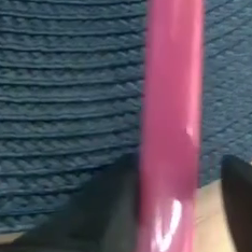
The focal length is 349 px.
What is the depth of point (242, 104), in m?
0.123
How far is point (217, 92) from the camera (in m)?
0.118
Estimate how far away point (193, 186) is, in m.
0.098
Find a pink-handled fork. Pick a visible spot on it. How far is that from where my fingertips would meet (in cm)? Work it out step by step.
Where the fingertips would meet: pixel (174, 171), depth ≈ 10.9 cm
Pink-handled fork: pixel (171, 106), depth ≈ 9.3 cm
Ahead = object depth - fingertip depth = 9.3 - 10.9 = -1.6 cm
Right of the fingertips ≈ -0.2 cm
Down from the fingertips ≈ -2.0 cm
Distance = √(ahead² + right² + down²) = √((-1.6)² + (-0.2)² + (-2.0)²) = 2.6 cm
